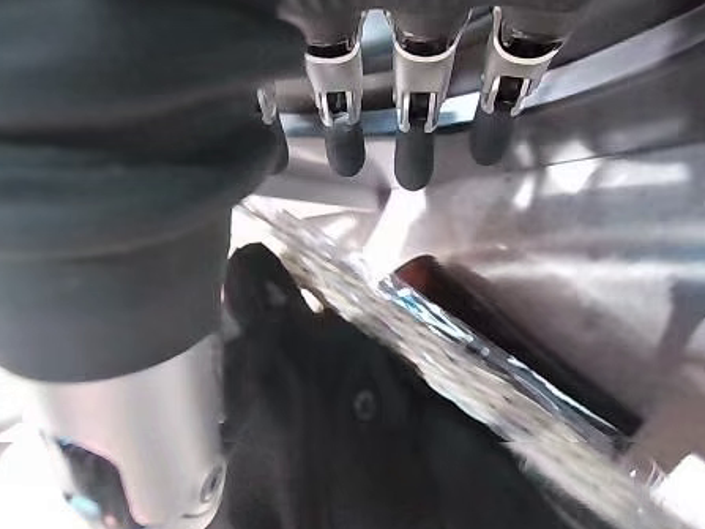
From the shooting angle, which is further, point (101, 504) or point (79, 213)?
point (101, 504)

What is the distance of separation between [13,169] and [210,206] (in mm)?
19

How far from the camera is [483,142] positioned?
6.62 inches

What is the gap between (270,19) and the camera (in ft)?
0.18

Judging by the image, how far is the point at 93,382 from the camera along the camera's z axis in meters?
0.06

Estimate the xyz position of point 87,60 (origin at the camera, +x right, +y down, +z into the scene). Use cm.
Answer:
(-2.3, -1.8, 4.5)

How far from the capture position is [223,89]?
55 mm

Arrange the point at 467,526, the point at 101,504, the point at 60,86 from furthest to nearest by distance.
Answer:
the point at 467,526
the point at 101,504
the point at 60,86

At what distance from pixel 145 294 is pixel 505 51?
11.0cm

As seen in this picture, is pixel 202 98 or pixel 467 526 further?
pixel 467 526

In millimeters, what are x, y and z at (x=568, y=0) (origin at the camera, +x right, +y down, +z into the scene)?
(33, -40, 78)

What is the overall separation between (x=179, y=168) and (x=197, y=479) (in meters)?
0.05

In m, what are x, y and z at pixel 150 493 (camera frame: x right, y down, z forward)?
(-0.030, 0.034, 0.073)

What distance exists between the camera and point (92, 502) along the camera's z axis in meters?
0.07

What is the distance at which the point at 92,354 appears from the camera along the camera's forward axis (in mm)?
61

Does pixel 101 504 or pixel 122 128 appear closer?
pixel 122 128

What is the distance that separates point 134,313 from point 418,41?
0.11m

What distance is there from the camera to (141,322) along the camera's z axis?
0.06 m

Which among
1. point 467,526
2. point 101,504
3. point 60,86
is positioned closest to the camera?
point 60,86

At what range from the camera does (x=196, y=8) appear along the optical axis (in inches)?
1.91

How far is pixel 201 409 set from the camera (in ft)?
0.24
